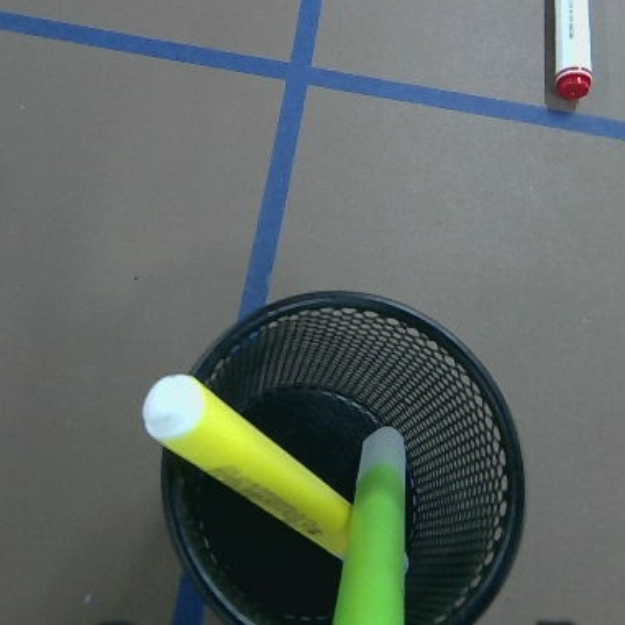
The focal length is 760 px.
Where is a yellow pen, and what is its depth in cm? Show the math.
Position in the image: (191, 420)
Opposite edges: (234, 490), (271, 440)
Size in pixels = √((271 − 234)² + (490 − 440)²) = 62 px
Physical size ≈ 1.5 cm
Depth = focal length × physical size / size in pixels = 760 × 1.5 / 62 = 18.4 cm
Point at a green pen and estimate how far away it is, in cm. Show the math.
Position in the image: (373, 566)
Opposite edges: (350, 525), (404, 528)
Size in pixels = √((404 − 350)² + (528 − 525)²) = 54 px
Physical size ≈ 1.4 cm
Depth = focal length × physical size / size in pixels = 760 × 1.4 / 54 = 19.7 cm
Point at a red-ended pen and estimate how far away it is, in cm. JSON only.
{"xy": [573, 79], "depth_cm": 34.5}
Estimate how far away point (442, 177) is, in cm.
33.4
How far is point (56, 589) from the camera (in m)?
0.259
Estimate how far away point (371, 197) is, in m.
0.328
